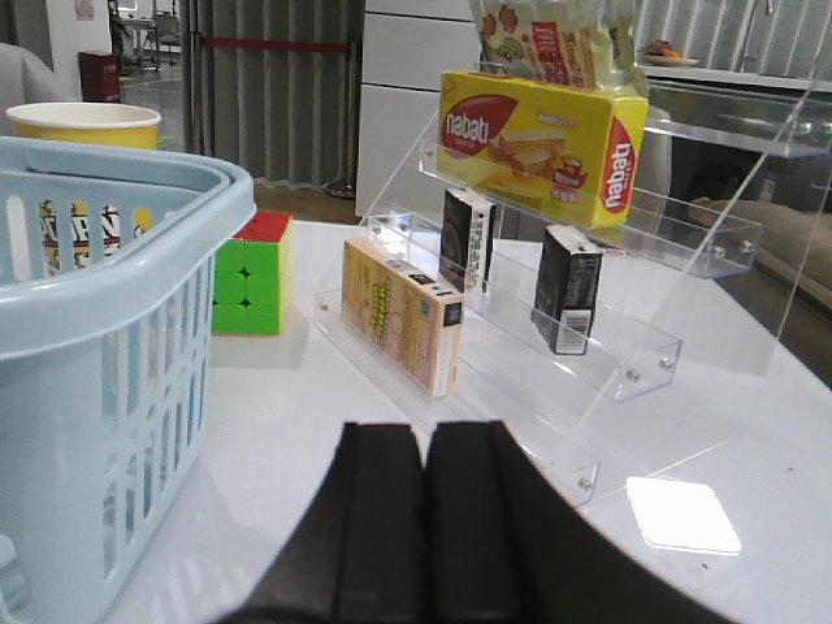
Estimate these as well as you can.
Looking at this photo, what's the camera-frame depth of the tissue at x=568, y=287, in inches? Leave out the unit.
16.0
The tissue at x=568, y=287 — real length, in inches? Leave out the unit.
3.2
